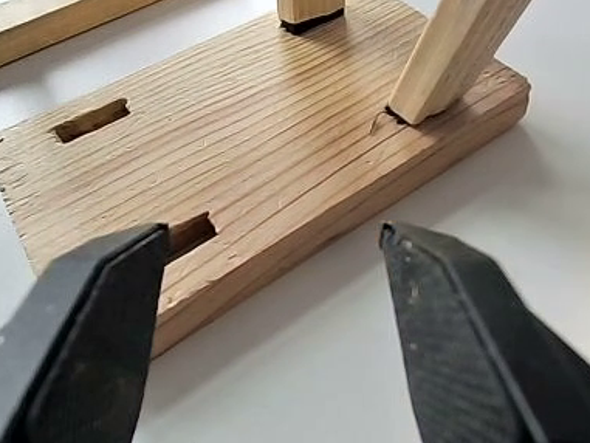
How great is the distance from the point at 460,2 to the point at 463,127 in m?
0.057

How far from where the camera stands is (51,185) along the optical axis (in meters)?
0.199

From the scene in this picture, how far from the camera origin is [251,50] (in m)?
0.244

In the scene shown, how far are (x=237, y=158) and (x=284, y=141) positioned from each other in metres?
0.022

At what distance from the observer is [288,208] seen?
184 millimetres

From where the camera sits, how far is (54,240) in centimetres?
18.2

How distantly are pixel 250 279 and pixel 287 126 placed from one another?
73mm

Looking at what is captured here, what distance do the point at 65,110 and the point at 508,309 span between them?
0.221 m

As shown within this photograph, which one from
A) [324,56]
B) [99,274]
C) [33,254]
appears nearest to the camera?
[99,274]

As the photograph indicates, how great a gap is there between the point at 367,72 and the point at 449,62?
57 millimetres

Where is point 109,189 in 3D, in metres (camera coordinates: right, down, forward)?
(-0.078, -0.013, 0.196)

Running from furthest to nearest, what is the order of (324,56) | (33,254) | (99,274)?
(324,56)
(33,254)
(99,274)

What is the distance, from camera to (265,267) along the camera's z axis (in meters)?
0.181

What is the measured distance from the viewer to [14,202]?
0.195 meters

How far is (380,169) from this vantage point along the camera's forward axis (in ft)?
0.630

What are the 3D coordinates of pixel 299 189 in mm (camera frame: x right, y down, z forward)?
(2, -13, 189)

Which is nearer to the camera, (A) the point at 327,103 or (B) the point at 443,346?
(B) the point at 443,346

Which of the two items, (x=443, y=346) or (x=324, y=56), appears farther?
(x=324, y=56)

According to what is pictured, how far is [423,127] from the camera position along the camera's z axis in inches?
8.02

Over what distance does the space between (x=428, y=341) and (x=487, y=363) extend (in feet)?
0.065

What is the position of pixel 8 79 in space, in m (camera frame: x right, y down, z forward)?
(-0.166, -0.083, 0.271)

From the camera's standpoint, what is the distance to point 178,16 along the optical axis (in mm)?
299

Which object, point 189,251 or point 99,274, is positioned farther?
point 189,251
